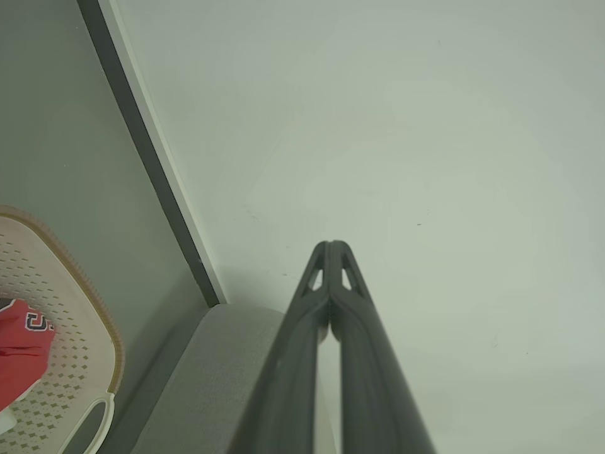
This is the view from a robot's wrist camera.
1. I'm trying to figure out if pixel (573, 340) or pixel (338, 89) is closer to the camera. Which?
Pixel (338, 89).
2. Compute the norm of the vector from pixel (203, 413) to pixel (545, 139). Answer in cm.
Approx. 82.3 cm.
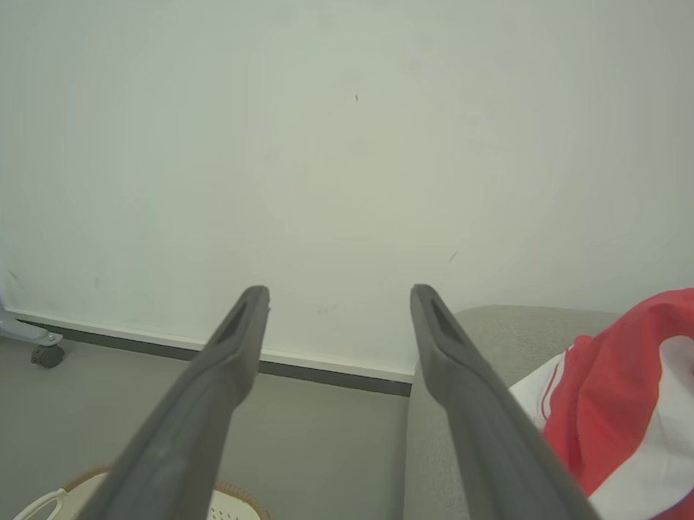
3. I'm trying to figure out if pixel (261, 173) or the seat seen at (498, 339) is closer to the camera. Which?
The seat seen at (498, 339).
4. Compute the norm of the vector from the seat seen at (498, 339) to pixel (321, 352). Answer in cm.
Approx. 43.9 cm.
